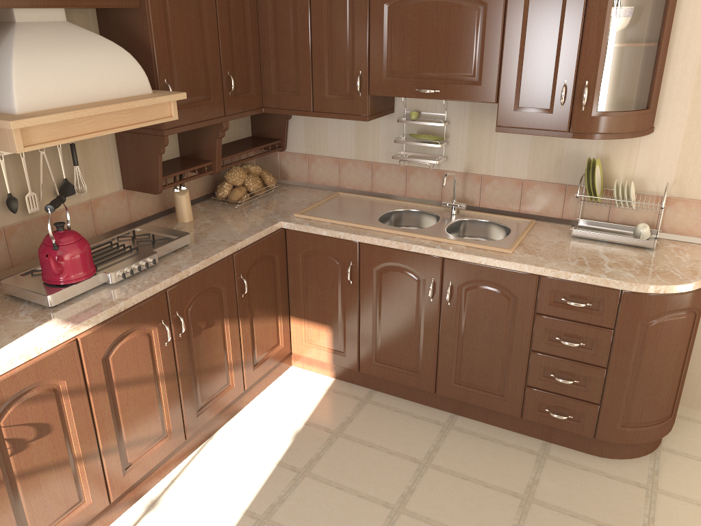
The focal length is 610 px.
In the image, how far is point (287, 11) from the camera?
2875 millimetres

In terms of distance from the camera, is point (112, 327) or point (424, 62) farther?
point (424, 62)

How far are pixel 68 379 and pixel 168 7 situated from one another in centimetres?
150

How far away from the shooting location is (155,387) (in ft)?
7.70

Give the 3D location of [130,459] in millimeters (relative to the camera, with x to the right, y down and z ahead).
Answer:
(-831, 741, 2293)

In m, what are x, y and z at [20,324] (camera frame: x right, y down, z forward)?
(-1.08, 0.20, 1.98)

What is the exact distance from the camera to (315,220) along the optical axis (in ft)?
9.67

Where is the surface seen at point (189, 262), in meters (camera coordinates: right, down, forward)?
(-0.65, 0.00, 2.46)

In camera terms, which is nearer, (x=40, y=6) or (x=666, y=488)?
(x=40, y=6)

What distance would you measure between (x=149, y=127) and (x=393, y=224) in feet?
4.12

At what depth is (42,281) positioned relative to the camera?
2178 millimetres

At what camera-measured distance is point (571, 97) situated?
7.92 feet

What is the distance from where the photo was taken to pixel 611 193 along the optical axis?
2748mm

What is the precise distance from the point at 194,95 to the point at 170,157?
456 mm

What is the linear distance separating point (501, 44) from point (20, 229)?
6.72ft

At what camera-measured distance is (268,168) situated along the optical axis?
361cm

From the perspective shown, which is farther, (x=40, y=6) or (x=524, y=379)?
(x=524, y=379)

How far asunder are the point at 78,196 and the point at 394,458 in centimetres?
175

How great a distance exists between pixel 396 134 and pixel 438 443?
5.07ft

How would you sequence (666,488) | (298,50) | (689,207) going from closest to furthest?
(666,488) < (689,207) < (298,50)

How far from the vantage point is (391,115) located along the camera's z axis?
313cm

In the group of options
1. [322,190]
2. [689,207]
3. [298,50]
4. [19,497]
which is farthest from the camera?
[322,190]

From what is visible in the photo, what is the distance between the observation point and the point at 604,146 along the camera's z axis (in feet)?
8.86
